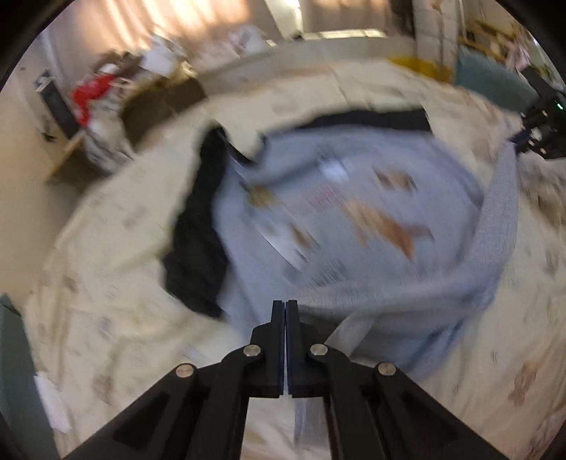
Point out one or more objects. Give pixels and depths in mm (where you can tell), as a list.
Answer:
- grey sweater (354, 219)
- bed (106, 283): 292 mm
- black garment (198, 255): 265 mm

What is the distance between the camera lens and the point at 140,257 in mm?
313

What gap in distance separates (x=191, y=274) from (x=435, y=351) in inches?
11.38

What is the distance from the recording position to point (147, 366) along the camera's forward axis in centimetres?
21.7

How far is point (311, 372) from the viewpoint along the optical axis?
67mm

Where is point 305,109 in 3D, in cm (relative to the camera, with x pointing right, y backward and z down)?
(5.1, -43.8, -31.7)

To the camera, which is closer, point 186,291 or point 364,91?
point 186,291

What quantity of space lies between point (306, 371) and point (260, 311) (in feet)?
0.485

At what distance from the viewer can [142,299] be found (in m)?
0.271

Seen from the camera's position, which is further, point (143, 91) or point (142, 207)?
point (143, 91)

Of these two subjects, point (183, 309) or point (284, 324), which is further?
point (183, 309)

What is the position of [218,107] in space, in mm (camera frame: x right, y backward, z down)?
(-181, -495, -377)

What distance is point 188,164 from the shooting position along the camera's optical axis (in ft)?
1.347

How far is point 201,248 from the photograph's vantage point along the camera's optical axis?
0.269m

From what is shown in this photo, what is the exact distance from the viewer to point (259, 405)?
182mm

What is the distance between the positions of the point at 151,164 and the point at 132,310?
14.34 inches

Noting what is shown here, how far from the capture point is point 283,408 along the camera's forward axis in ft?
0.578

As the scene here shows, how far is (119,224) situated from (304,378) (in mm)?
478
